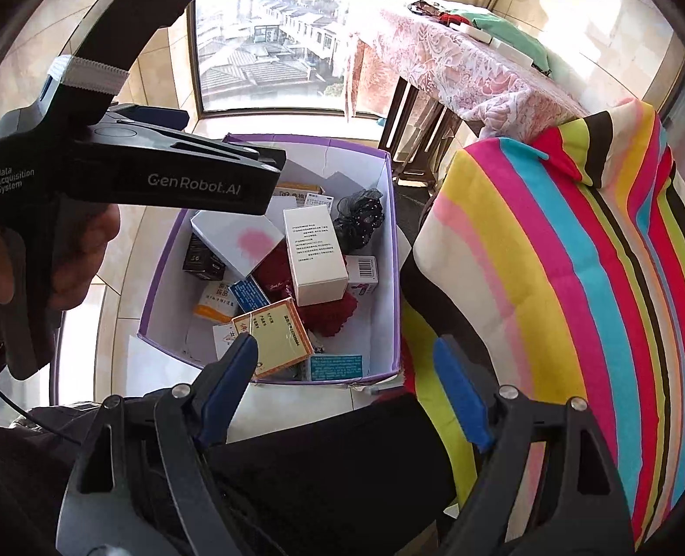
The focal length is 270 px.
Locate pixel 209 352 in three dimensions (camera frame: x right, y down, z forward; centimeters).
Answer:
(-16.0, 9.1, 28.8)

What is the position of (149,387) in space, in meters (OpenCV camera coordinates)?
(-0.604, 0.351, 0.631)

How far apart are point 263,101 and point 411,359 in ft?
4.299

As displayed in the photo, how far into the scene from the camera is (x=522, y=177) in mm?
175

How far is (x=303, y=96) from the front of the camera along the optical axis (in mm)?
1077

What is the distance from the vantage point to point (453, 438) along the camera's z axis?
199mm

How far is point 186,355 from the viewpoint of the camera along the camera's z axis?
278mm

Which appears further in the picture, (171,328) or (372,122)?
(372,122)

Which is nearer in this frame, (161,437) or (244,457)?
(161,437)

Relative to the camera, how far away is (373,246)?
0.358 meters

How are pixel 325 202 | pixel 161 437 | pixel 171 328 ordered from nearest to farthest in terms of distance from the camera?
pixel 161 437, pixel 171 328, pixel 325 202

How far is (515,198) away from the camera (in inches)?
6.26

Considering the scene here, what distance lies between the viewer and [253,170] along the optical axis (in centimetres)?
8.5

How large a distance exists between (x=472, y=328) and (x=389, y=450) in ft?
0.463

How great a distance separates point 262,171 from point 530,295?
6.42 inches

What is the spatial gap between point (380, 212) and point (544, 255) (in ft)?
0.724

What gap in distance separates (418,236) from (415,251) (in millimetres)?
16

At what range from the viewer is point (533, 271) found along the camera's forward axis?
13.6 cm

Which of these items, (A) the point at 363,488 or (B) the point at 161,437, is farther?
(A) the point at 363,488

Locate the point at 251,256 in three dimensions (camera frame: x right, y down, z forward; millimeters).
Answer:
(-94, -22, 268)

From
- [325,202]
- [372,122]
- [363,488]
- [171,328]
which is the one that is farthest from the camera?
[372,122]

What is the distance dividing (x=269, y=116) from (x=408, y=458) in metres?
1.323

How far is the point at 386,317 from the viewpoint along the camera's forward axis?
26.6 cm
